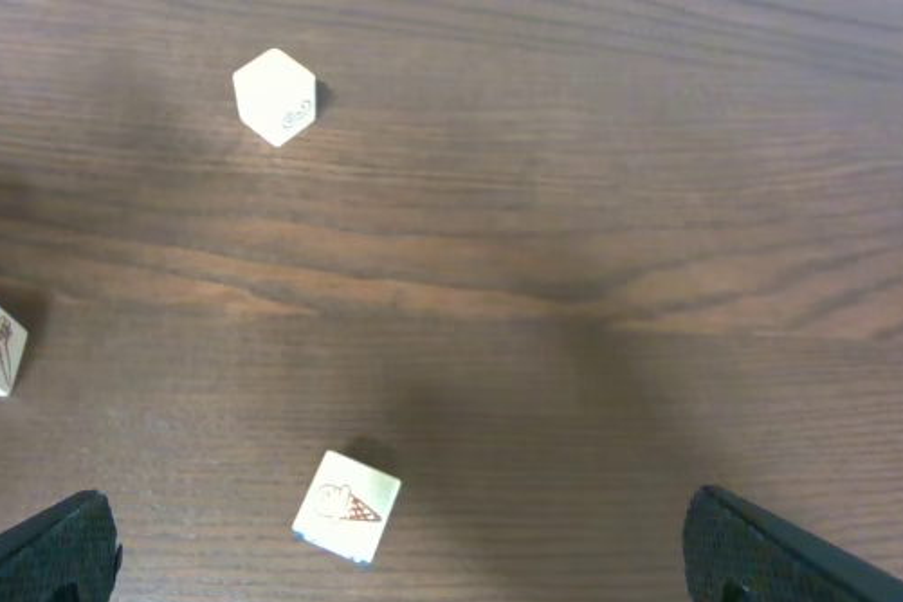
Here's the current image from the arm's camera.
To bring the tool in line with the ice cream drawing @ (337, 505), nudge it left.
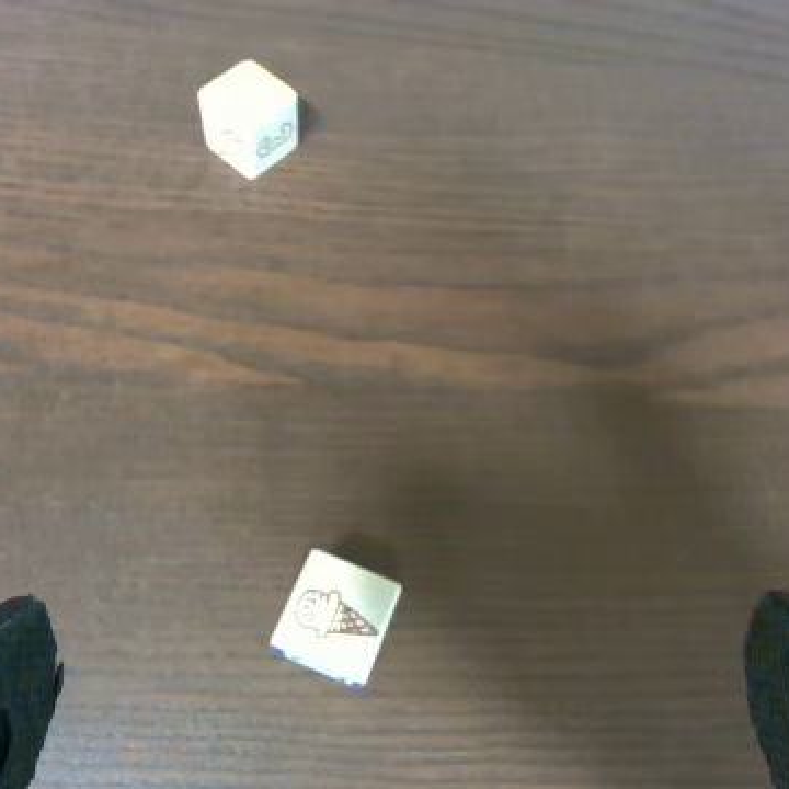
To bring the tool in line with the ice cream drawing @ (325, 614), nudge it left.
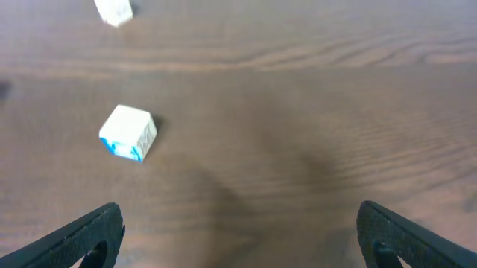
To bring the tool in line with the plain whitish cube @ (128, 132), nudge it left.
